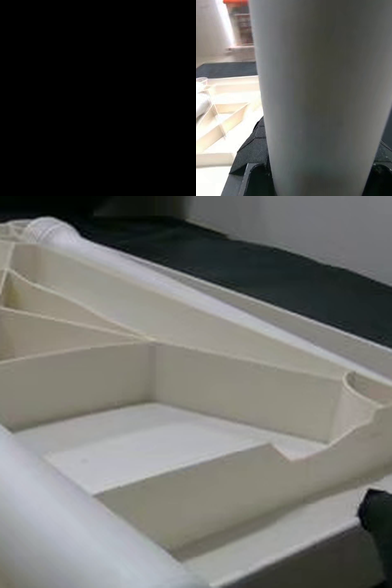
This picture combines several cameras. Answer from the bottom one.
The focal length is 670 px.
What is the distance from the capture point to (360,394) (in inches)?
12.85

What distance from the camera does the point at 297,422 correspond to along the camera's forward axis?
35.0 centimetres

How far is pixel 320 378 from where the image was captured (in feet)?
1.128

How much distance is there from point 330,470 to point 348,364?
0.331 ft

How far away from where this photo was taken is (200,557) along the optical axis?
9.35 inches

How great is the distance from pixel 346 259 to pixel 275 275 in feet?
0.419

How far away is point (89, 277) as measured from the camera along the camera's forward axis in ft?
1.724

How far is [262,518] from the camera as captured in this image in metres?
0.267

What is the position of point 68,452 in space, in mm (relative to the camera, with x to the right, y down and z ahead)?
(-58, 27, 299)

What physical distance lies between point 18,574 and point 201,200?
89.4 centimetres

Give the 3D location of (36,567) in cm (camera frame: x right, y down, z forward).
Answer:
(-3.2, 3.6, 13.1)

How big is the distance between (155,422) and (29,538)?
0.696 ft

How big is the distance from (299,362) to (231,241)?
50.3 cm

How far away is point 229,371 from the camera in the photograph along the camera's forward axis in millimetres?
359

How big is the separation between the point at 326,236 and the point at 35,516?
2.415 feet

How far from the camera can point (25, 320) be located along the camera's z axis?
0.385 meters

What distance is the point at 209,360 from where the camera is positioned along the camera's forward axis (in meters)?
0.362

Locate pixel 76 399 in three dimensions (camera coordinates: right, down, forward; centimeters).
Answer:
(-6.2, 0.4, 34.3)
